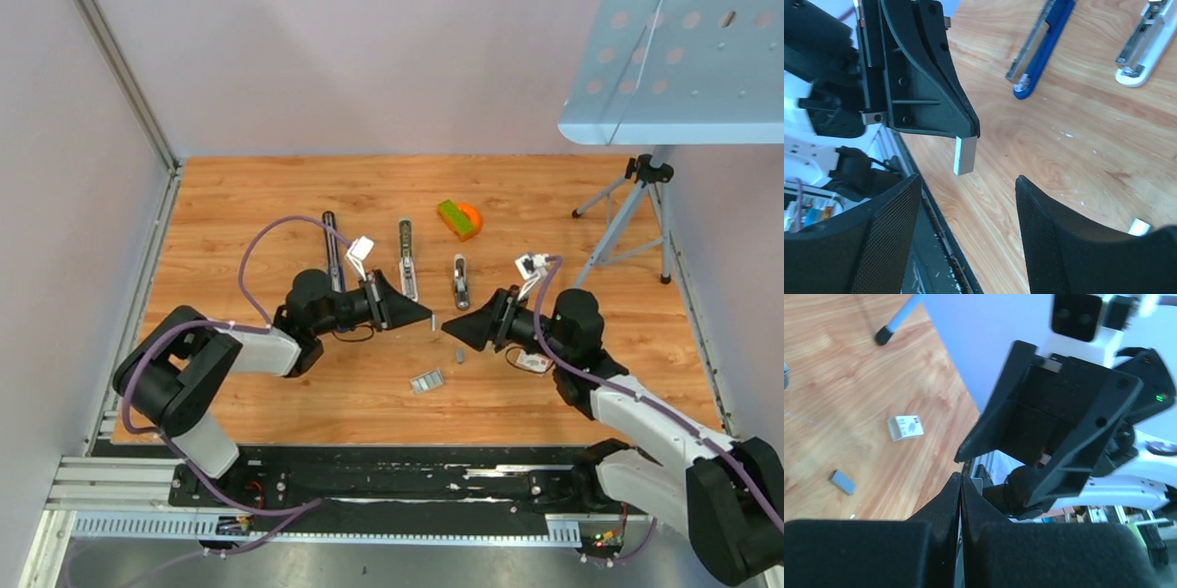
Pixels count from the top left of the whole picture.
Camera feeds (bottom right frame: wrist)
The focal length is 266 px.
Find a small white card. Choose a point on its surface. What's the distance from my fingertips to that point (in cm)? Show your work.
Where the fingertips would meet: pixel (959, 476), depth ≈ 14.9 cm
Small white card: pixel (905, 427), depth ≈ 36.4 cm
Ahead = object depth − fingertip depth = 36.4 − 14.9 = 21.5 cm
Right of the fingertips ≈ -7.5 cm
Down from the fingertips ≈ -4.1 cm
Total distance = √(ahead² + right² + down²) = √(21.5² + (-7.5)² + (-4.1)²) = 23.1 cm
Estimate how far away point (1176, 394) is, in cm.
25.2
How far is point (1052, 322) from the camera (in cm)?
22.9
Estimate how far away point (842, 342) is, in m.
0.327
